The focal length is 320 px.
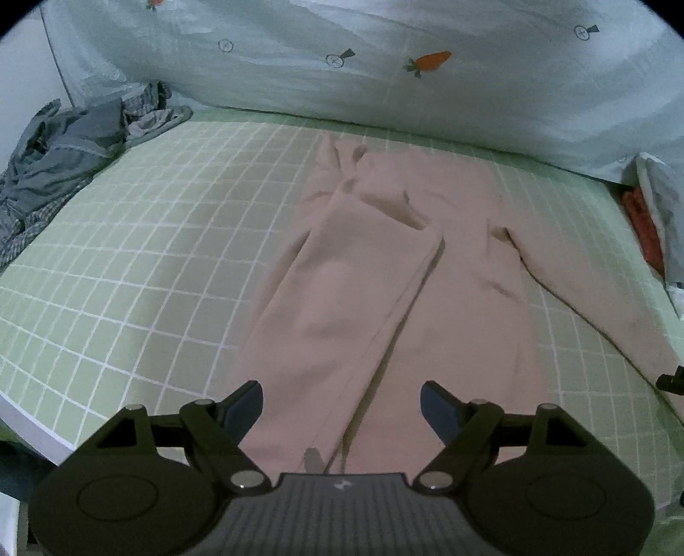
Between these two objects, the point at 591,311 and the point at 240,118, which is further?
the point at 240,118

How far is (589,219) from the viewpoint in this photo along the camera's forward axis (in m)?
0.394

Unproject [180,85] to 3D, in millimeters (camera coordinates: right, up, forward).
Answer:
(-346, 485, 499)

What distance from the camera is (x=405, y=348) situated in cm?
25.3

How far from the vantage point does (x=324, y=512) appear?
0.162 feet

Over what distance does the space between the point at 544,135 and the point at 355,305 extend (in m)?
0.474

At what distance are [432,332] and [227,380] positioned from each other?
0.572ft

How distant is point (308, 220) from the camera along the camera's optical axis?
315 mm

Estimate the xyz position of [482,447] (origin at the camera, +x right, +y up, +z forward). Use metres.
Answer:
(0.037, -0.035, 0.069)

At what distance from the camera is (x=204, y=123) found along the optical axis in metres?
0.532

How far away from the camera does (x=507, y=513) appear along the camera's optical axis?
0.143 ft

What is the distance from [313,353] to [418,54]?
426mm

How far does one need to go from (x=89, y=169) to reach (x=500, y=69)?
2.374 feet

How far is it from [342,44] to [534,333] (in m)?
0.452

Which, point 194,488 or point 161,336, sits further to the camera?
point 161,336

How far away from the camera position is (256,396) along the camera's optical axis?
12.3cm

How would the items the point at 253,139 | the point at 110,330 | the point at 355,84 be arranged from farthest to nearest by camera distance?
the point at 253,139
the point at 355,84
the point at 110,330

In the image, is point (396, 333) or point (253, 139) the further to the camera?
point (253, 139)

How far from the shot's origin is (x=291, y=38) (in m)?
0.343

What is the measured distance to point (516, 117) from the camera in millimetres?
387

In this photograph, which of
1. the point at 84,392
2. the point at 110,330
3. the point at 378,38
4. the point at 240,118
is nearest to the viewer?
the point at 84,392

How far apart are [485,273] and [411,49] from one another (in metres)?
0.332

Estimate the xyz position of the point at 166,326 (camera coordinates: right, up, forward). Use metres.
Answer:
(-0.161, -0.017, 0.264)
